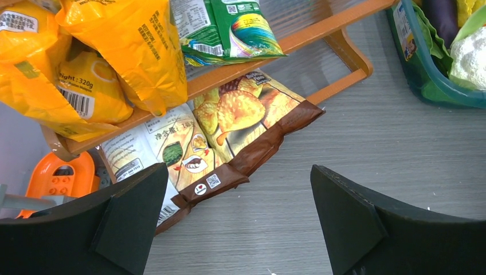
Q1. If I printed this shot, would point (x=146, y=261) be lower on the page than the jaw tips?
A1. yep

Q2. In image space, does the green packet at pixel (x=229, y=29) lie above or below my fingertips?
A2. above

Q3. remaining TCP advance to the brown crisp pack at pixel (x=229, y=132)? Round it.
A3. 16 cm

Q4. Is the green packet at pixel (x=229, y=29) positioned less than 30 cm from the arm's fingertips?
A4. yep

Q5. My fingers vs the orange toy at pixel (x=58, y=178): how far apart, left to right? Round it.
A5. left: 27 cm

